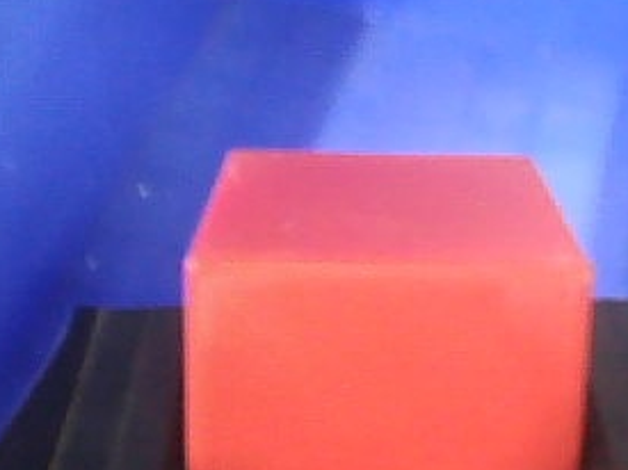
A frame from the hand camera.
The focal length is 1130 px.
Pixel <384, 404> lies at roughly 10.1 cm from the camera.
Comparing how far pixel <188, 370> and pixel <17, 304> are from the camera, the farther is pixel <17, 304>.
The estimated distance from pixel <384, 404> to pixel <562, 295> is 1.8 cm.
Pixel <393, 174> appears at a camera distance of 11.6 cm.
